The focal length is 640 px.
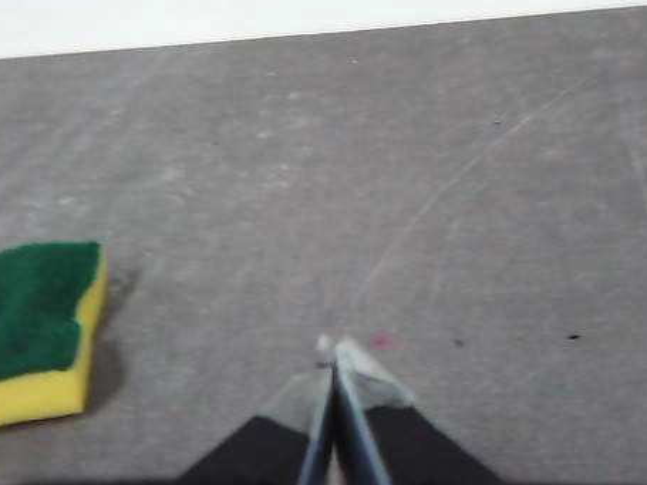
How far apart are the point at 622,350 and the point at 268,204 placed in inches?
9.29

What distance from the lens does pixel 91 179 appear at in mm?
489

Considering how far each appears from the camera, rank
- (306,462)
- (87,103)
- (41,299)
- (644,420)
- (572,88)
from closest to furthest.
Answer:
(306,462) → (644,420) → (41,299) → (572,88) → (87,103)

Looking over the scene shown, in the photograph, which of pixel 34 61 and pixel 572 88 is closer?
pixel 572 88

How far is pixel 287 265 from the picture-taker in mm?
371

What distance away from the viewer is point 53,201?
1.529 ft

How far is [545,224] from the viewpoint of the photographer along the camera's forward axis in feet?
1.238

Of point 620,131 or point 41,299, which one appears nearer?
point 41,299

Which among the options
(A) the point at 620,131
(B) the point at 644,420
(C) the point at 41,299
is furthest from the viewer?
(A) the point at 620,131

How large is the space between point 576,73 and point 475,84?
89 millimetres

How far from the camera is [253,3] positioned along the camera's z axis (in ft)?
2.425

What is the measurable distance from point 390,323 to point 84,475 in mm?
151

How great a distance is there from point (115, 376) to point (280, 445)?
24.4 centimetres

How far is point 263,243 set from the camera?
392 millimetres

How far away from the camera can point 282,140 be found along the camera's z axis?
1.685 feet

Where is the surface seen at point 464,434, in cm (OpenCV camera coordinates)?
(5.7, 7.8, 26.1)

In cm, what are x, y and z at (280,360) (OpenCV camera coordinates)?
(-2.0, 5.6, 30.7)

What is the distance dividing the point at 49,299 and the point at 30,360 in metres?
0.043

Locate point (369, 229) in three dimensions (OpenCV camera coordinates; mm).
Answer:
(28, -8, 392)

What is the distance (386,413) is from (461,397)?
0.622ft

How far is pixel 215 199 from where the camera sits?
443 mm

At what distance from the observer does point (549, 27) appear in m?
0.681
